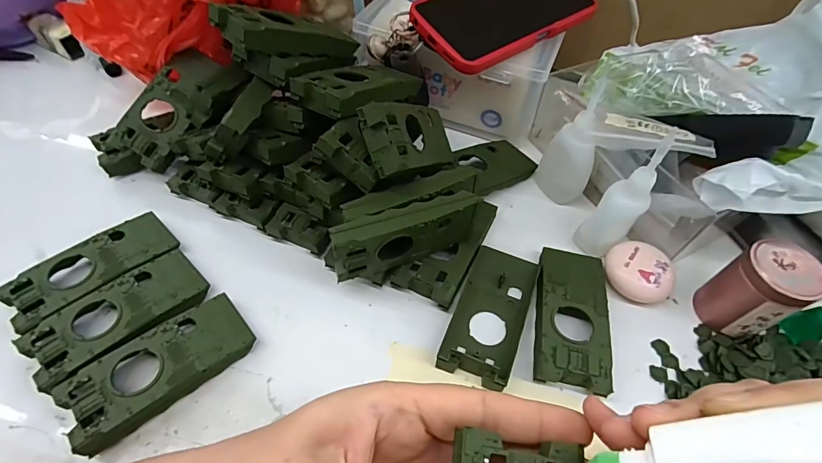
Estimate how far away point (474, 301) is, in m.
0.292
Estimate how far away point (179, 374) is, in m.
0.255
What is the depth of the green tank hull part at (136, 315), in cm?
28.3
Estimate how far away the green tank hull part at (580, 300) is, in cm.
29.7
